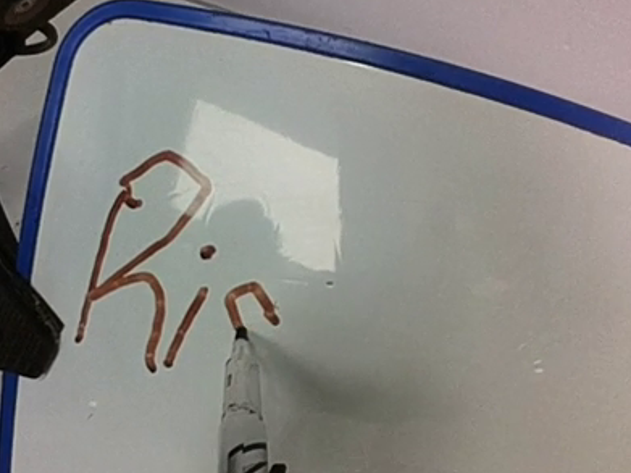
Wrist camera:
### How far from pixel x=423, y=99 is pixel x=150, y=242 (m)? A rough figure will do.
About 0.08 m.

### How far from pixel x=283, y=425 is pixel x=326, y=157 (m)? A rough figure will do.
About 0.07 m.

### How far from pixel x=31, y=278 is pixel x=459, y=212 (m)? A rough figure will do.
About 0.12 m.

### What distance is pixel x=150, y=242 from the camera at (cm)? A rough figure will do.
Depth: 14 cm.

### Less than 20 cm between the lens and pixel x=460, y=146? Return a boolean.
True

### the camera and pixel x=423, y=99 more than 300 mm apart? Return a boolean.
False

